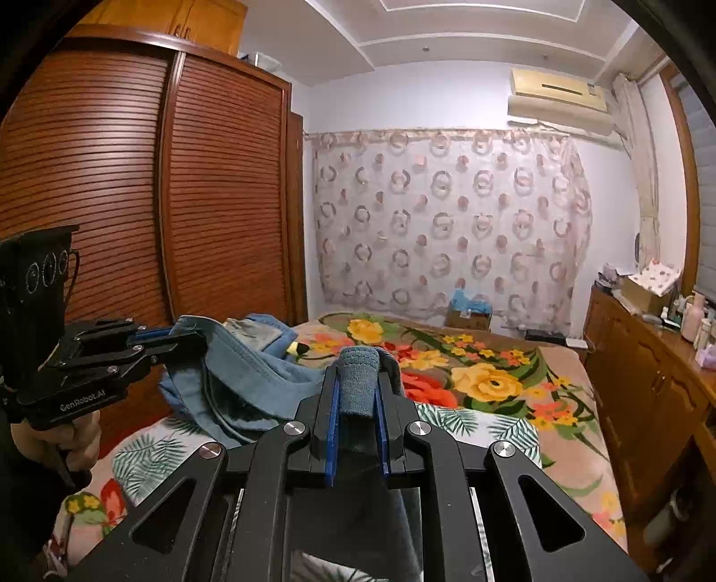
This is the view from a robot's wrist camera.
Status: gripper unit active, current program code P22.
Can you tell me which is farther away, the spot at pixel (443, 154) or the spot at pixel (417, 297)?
spot at pixel (417, 297)
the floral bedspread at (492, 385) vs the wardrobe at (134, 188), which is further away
floral bedspread
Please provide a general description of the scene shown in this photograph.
The photograph shows a bedroom with a bed covered in colourful floral fabric, a large wooden wardrobe on the left and a wooden cabinet on the right. A patterned curtain hangs on the far wall, with an air conditioner mounted to its upper right. In the foreground, two gripper devices are handling a piece of blue-grey fabric over the bed.
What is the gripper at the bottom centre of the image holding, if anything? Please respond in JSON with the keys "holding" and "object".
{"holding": true, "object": "blue-grey fabric"}
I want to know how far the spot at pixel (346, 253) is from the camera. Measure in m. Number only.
2.45
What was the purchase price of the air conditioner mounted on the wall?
The photo cannot show this.
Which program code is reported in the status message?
P22
